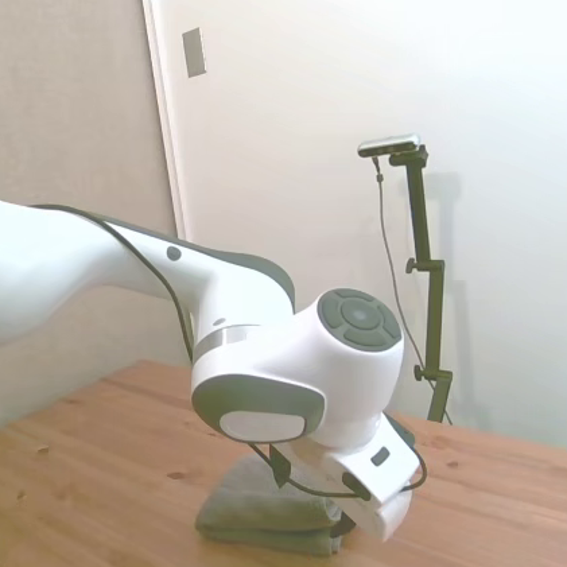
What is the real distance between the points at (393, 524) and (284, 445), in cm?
13.7
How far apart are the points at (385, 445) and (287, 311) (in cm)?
15.6
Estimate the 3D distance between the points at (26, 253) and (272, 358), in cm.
19.7
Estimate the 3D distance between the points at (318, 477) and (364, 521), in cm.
6.1
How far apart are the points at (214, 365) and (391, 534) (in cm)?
26.2
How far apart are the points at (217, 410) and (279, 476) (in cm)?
27.6
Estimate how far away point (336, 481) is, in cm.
54.2
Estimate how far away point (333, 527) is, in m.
0.612
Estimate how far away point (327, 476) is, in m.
0.549
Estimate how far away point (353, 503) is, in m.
0.535
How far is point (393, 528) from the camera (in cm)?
51.4
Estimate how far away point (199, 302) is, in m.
0.496
